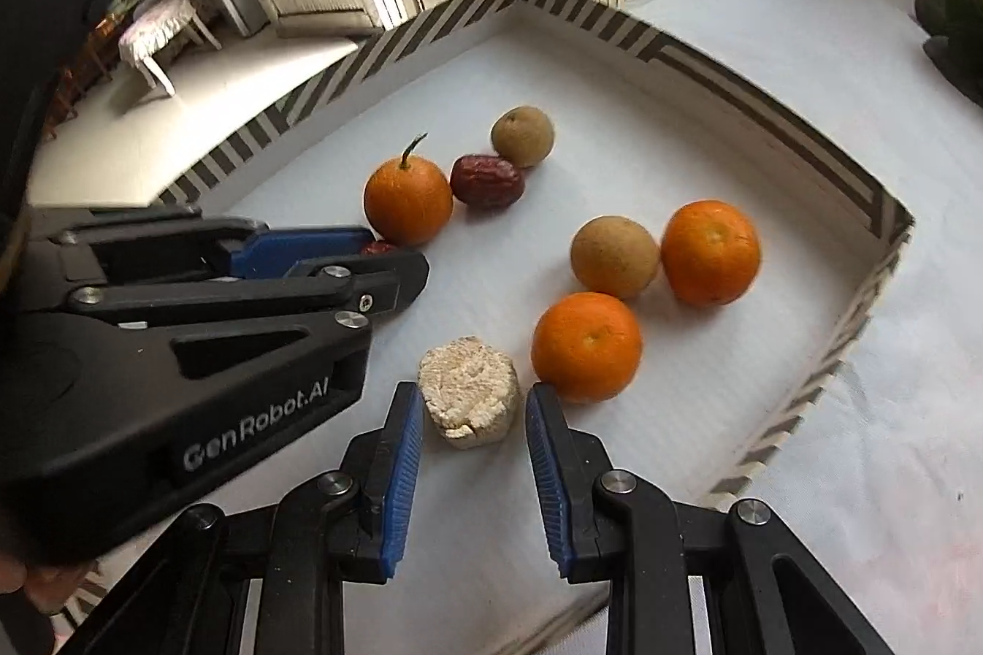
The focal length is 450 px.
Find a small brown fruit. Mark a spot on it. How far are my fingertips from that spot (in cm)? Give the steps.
Where the fingertips would meet: at (470, 407), depth ~ 12.9 cm
Small brown fruit: at (521, 135), depth ~ 16.0 cm
Forward = object depth - fingertip depth = 16.0 - 12.9 = 3.1 cm
Right of the fingertips ~ 1.9 cm
Down from the fingertips ~ -9.1 cm
Distance = sqrt(forward**2 + right**2 + down**2) = sqrt(3.1**2 + 1.9**2 + (-9.1)**2) = 9.8 cm
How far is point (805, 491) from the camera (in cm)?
10.0
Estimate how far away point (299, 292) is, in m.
0.093
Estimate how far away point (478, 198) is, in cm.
16.3
